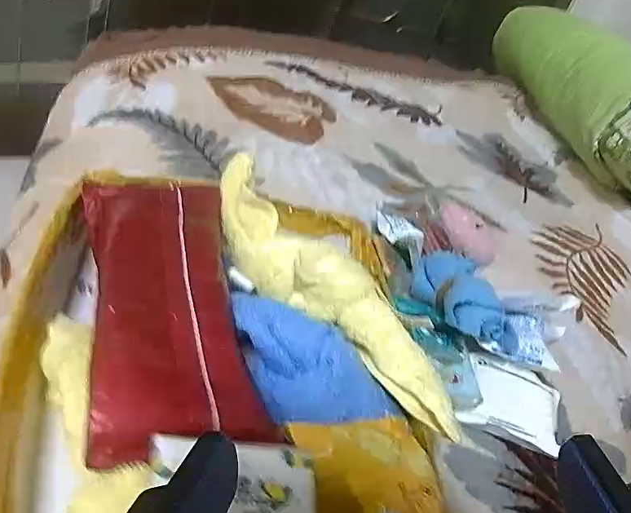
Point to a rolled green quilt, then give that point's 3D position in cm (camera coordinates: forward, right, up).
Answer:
[615, 110], at (49.3, 33.8, 18.2)

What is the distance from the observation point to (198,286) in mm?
232

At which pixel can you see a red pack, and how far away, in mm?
[158,322], 207 mm

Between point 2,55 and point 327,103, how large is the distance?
88.5 cm

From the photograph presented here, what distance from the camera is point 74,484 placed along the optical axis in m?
0.190

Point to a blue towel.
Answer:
(305,363)

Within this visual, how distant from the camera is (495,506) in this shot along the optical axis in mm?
235

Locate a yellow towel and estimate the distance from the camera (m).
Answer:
(354,298), 0.242 m

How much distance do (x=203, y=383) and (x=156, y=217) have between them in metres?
0.098

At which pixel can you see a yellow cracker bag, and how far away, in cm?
(378,501), 15.9 cm

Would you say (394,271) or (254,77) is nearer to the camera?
(394,271)

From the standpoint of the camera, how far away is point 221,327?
0.220 m

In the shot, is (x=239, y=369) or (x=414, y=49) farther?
(x=414, y=49)

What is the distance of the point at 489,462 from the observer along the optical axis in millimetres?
258

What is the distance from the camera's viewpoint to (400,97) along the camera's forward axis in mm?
622

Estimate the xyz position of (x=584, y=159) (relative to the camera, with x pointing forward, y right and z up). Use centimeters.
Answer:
(55.7, 33.0, 13.0)

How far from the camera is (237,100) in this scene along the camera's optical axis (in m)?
0.485

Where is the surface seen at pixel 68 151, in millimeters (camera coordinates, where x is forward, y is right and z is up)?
(385, -212, 93)

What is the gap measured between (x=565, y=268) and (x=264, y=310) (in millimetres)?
323

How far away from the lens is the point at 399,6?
104.6 centimetres

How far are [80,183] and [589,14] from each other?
4.086 ft

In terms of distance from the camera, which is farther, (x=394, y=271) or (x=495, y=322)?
(x=394, y=271)
